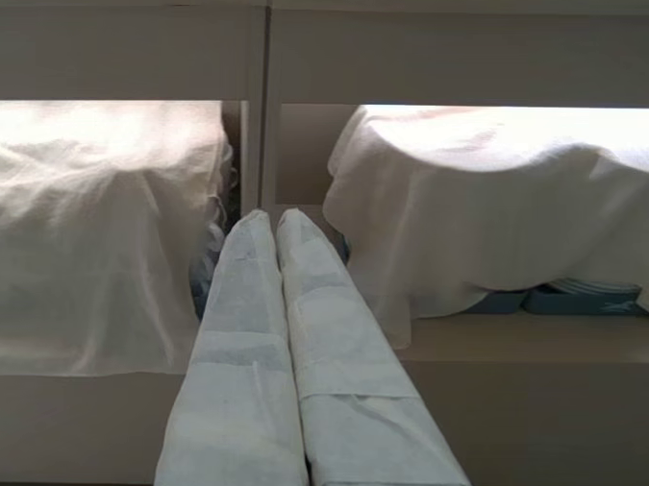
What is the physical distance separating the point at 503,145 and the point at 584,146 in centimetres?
9.5

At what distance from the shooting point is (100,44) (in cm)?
52.8

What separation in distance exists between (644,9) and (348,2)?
246 mm

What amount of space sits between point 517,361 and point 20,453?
2.602ft

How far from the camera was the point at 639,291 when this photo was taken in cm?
95.5

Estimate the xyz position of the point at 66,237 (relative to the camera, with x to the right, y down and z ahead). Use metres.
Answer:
(-0.338, -0.008, 0.780)

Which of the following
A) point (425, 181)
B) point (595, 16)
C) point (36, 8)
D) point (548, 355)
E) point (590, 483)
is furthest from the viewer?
point (590, 483)

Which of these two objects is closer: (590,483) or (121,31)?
(121,31)

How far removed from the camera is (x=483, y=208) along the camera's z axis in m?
0.84

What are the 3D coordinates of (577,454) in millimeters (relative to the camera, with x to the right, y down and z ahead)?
(412, 352, 1097)

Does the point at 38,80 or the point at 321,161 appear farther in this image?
the point at 321,161

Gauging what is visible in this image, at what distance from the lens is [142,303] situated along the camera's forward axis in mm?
806

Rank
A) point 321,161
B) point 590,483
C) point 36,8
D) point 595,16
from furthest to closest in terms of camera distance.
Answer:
point 590,483, point 321,161, point 595,16, point 36,8

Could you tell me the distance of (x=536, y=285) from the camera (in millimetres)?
934

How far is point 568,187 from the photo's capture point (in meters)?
0.85

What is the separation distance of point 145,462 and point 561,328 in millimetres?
686

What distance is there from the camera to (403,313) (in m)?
0.90

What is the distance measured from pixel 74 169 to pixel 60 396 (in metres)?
0.34

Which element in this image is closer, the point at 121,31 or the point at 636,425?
the point at 121,31

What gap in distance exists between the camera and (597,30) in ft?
1.91

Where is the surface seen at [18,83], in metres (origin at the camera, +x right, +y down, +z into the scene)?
(-0.279, -0.148, 0.540)

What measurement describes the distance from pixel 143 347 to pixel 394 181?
40.2 cm

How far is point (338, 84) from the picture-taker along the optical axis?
0.59m
